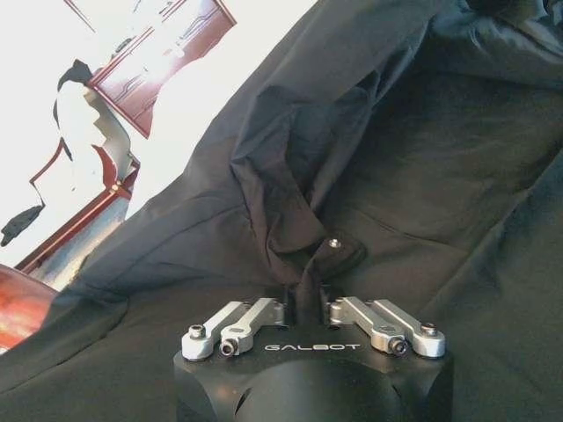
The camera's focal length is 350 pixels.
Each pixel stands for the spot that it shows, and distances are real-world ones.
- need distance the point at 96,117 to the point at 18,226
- 1.65 m
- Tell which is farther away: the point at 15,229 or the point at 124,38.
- the point at 15,229
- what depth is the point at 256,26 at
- 1.04 m
